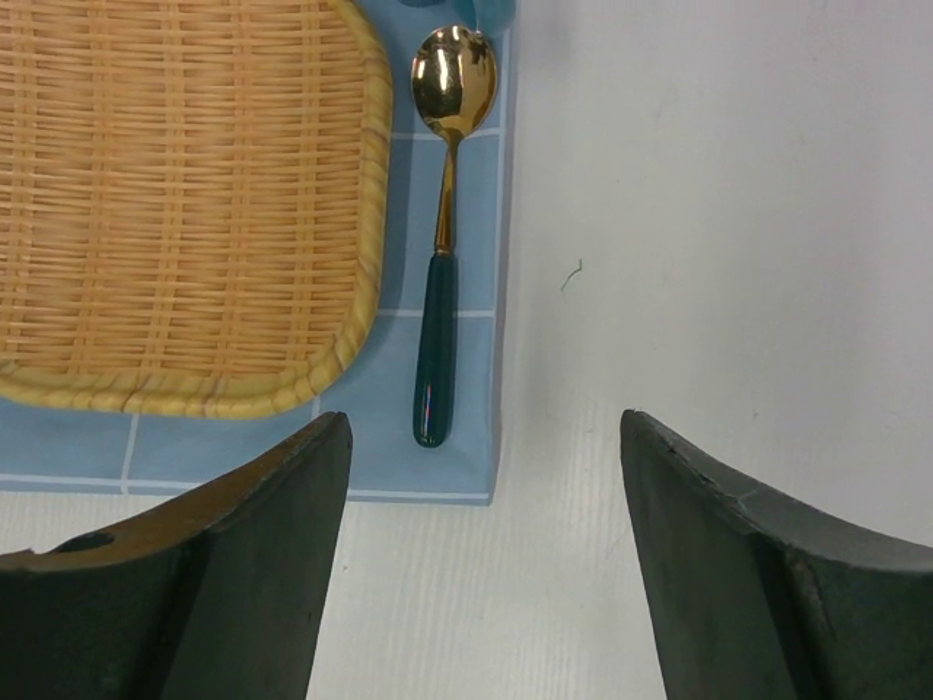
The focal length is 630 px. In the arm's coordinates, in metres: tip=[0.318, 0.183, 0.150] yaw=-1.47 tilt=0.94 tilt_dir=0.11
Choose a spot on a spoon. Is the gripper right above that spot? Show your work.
Spoon: pixel (455, 61)
Where the gripper would land: (489, 405)
Offset right in the image ≈ -0.014 m
Offset up in the image ≈ 0.146 m
Image right, in the arm's axes = (cos(yaw), sin(yaw)) = (cos(-1.47), sin(-1.47)) = (0.101, -0.995)
Image up, in the arm's axes = (-sin(yaw), cos(yaw)) = (0.995, 0.101)
Move = offset right · image right + offset up · image up = -0.014 · (0.101, -0.995) + 0.146 · (0.995, 0.101) = (0.144, 0.029) m
Goal = tip + move = (0.318, 0.183) + (0.144, 0.029) = (0.462, 0.212) m
Length of the move = √(0.144² + 0.029²) = 0.147 m
Lined up (within 0.02 m)? 0.147 ≥ 0.02, so no
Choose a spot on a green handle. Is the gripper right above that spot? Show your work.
Green handle: pixel (439, 331)
Where the gripper would land: (489, 405)
Offset right in the image ≈ -0.022 m
Offset up in the image ≈ 0.032 m
Image right, in the arm's axes = (cos(yaw), sin(yaw)) = (cos(-1.47), sin(-1.47)) = (0.101, -0.995)
Image up, in the arm's axes = (-sin(yaw), cos(yaw)) = (0.995, 0.101)
Move = offset right · image right + offset up · image up = -0.022 · (0.101, -0.995) + 0.032 · (0.995, 0.101) = (0.030, 0.025) m
Goal = tip + move = (0.318, 0.183) + (0.030, 0.025) = (0.348, 0.208) m
Length of the move = √(0.030² + 0.025²) = 0.039 m
Lined up (within 0.02 m)? 0.039 ≥ 0.02, so no
